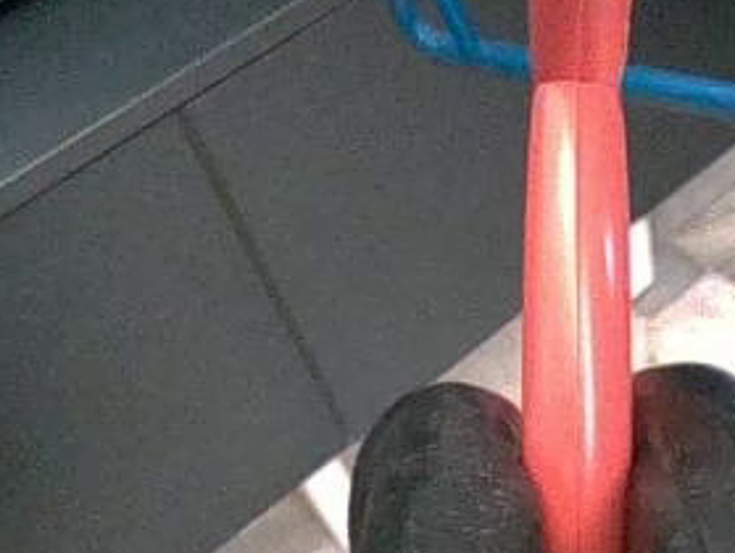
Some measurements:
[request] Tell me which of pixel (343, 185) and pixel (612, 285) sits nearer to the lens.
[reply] pixel (612, 285)
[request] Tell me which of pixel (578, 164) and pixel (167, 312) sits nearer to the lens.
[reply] pixel (578, 164)
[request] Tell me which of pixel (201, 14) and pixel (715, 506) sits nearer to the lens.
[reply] pixel (715, 506)
